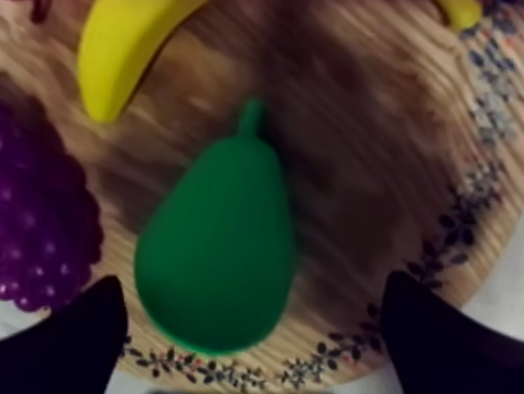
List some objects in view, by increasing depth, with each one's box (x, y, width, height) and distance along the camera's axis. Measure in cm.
yellow toy banana: [77, 0, 130, 123], 11.9 cm
green toy pear: [135, 100, 161, 255], 12.3 cm

